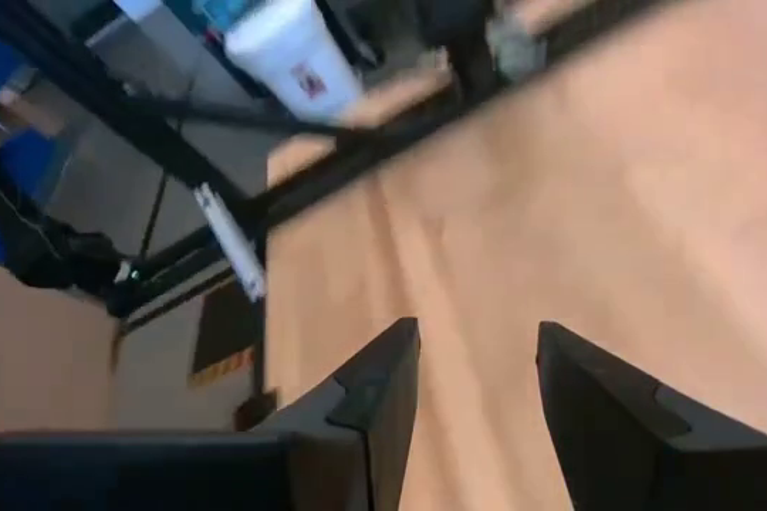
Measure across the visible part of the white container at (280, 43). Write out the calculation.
True span ≈ 38.7 cm
Edges: (262, 81), (334, 41)
Span in pixels = √((334 − 262)² + (81 − 41)²) = 82 px
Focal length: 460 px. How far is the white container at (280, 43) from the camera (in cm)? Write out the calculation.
Distance = focal length × true span / span in pixels = 460 × 38.7 / 82 = 217.1 cm
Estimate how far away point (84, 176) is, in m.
3.57
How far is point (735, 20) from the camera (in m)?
0.49
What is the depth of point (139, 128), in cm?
49.9
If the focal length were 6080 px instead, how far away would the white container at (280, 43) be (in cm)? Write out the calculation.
Distance = focal length × true span / span in pixels = 6080 × 38.7 / 82 = 2869.5 cm
